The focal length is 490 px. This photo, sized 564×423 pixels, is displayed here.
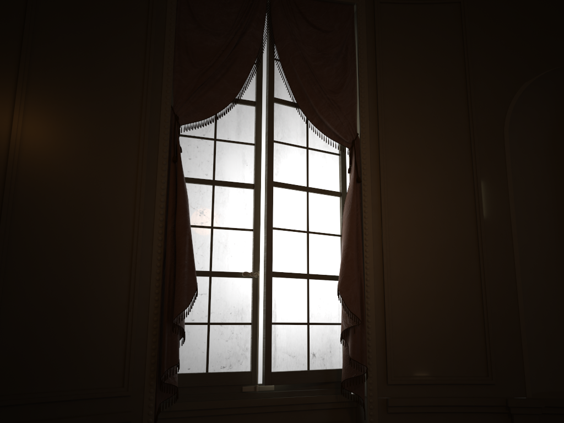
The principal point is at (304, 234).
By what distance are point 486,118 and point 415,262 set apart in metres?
1.18

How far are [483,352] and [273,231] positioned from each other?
1592 mm

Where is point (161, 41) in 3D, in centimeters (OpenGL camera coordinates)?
(-90, 122, -309)

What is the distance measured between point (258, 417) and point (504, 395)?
5.19 ft

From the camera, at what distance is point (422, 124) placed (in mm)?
3518

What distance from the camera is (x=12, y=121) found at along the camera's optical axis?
2481mm

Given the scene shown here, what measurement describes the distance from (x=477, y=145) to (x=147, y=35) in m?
2.31

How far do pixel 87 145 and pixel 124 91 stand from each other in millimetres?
419

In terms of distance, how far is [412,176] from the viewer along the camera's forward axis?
3.44 meters

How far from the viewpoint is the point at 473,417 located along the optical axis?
3119 mm

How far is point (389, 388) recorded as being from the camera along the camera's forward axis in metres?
3.15

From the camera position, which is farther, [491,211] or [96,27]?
[491,211]

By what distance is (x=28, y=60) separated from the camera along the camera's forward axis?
2565 millimetres

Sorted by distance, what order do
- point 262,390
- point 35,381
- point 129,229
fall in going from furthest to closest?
point 262,390 > point 129,229 > point 35,381

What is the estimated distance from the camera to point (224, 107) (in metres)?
3.23

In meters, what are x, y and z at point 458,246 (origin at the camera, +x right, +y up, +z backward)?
(1.05, -0.08, -3.34)

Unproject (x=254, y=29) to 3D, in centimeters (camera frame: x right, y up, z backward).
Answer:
(-35, 142, -339)

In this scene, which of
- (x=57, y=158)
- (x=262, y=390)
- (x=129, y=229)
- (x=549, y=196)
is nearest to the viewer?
(x=57, y=158)

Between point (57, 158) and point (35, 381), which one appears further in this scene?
point (57, 158)

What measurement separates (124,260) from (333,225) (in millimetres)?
1474

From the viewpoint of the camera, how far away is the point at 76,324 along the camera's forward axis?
2.54 metres

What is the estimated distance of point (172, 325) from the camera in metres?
2.75
